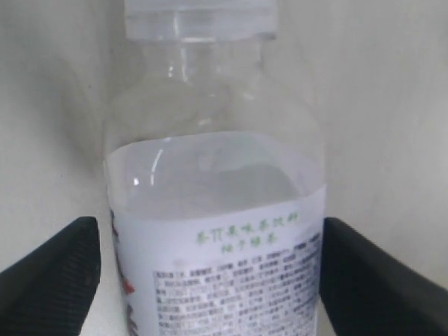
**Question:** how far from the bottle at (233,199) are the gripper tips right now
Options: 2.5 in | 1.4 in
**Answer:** 1.4 in

